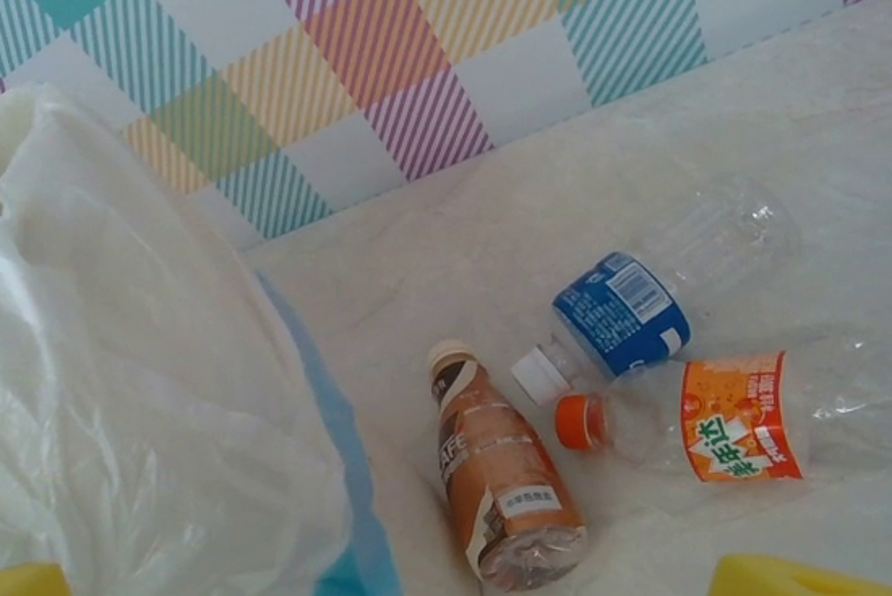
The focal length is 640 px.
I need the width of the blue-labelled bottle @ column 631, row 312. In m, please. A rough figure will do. roughly 0.06 metres
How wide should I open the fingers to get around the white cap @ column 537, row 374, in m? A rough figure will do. roughly 0.03 metres
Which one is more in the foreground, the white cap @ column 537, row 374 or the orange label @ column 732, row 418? the orange label
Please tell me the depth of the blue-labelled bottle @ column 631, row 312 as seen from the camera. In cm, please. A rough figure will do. Roughly 33 centimetres from the viewpoint.
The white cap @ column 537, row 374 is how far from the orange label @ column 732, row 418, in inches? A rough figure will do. Looks like 4 inches.
